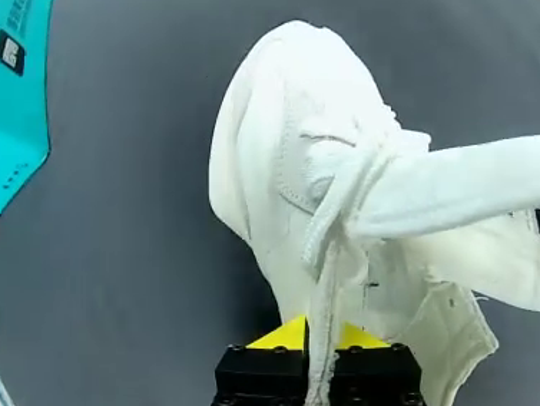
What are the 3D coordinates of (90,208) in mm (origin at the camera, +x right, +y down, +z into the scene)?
(-173, 6, 254)

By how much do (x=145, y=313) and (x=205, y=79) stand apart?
0.21 m

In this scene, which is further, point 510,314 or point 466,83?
point 466,83

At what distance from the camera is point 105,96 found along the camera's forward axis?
27.1cm

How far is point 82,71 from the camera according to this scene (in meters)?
0.28

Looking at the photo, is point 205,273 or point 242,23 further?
point 242,23

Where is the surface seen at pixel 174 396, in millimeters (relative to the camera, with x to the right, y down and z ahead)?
(-92, 168, 219)

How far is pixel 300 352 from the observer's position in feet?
0.27

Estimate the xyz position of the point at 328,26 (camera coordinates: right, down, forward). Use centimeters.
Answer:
(5.0, -16.7, 24.8)

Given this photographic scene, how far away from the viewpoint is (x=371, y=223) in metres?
0.09

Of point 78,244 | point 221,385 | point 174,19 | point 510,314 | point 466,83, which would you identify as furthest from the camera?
point 174,19

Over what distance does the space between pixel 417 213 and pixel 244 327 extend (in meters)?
0.18

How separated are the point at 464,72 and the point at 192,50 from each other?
264 mm

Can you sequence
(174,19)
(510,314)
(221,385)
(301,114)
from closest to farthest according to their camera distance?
1. (221,385)
2. (301,114)
3. (510,314)
4. (174,19)

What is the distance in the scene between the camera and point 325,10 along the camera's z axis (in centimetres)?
25.1

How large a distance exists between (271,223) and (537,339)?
0.28 meters

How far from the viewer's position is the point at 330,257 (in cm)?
9.5

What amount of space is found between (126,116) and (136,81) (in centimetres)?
3.9

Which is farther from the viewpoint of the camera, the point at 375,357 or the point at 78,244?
the point at 78,244

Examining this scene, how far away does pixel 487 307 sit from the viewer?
0.19 metres

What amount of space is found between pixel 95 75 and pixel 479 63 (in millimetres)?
408

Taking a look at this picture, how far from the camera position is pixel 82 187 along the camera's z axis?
0.26 metres

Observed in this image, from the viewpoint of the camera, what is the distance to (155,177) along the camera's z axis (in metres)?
0.25
